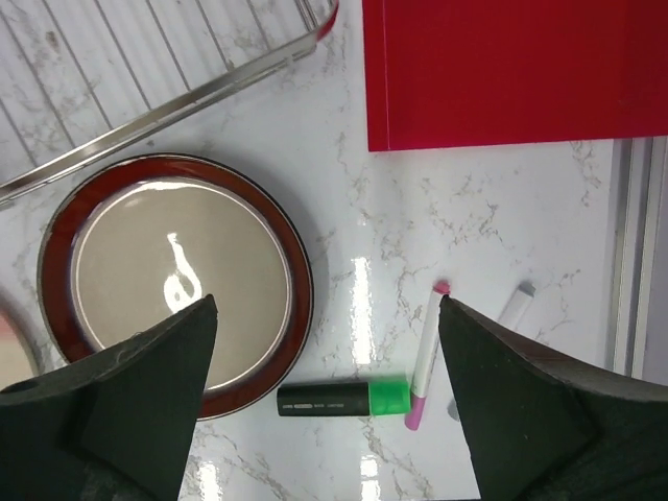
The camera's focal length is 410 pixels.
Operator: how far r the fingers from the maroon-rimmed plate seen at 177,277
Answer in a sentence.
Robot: The maroon-rimmed plate seen at 177,277 sits 205 mm from the gripper's fingertips.
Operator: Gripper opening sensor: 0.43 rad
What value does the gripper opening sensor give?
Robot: The gripper opening sensor reads 0.43 rad.
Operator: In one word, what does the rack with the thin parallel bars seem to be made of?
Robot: Metal
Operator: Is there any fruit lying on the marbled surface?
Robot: No, there is no fruit on the surface.
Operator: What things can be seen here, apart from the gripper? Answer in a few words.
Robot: Plate, wire rack, red flat item, green-and-black marker, slim pens
